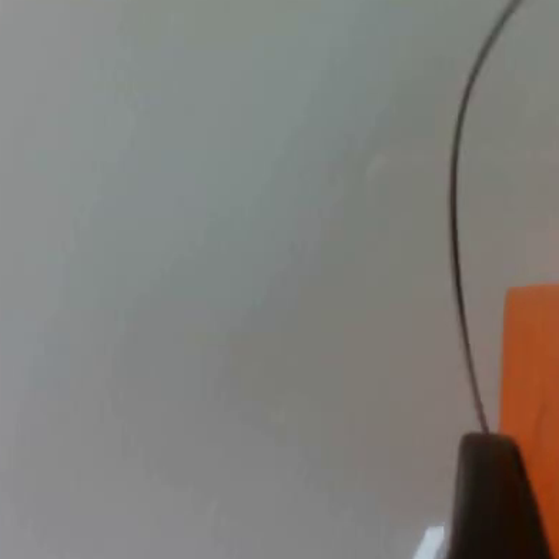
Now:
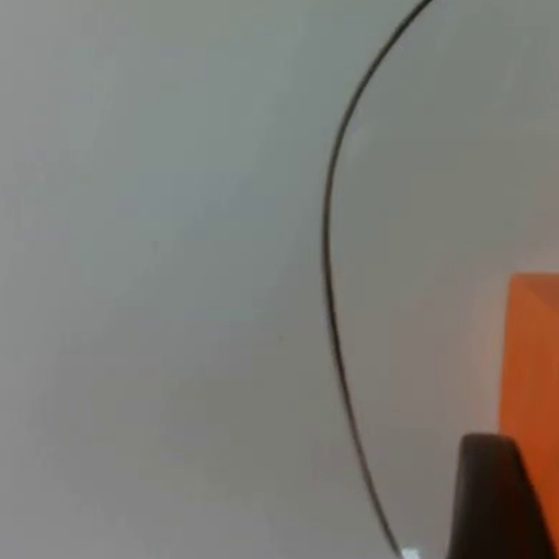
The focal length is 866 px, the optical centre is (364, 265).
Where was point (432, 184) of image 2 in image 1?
[541, 122]
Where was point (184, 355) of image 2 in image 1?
[308, 266]
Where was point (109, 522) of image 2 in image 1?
[231, 414]
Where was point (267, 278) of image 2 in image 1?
[387, 200]
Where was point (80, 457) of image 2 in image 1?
[210, 353]
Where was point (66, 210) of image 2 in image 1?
[212, 130]
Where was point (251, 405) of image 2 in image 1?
[366, 314]
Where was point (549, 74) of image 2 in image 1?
out of view
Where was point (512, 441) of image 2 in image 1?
on the gripper
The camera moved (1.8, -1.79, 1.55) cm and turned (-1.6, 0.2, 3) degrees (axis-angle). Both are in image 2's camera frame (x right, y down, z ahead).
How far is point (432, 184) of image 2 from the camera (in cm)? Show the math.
Same point in image 1: (541, 122)
Lens distortion: small
Without the rotation = (541, 122) rotated by (1.6, -0.2, -3) degrees = (530, 88)
Parallax in x = 530 - 432 = 98 px
Pixels from centre = 530 - 364 = 166 px
Depth = (focal length * move right - pixels from centre * move ahead) / parallax = (866 * 1.8 - 166 * 1.55) / 98 = (1558.8 - 257.3) / 98 = 1301.5 / 98 = 13.3 cm
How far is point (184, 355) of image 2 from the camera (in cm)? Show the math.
Same point in image 1: (308, 266)
Lens distortion: small
Without the rotation = (308, 266) rotated by (1.6, -0.2, -3) degrees = (304, 245)
Parallax in x = 304 - 184 = 120 px
Pixels from centre = 304 - 364 = -60 px
Depth = (focal length * move right - pixels from centre * move ahead) / parallax = (866 * 1.8 - (-60) * 1.55) / 120 = (1558.8 - (-93)) / 120 = 1651.8 / 120 = 13.8 cm
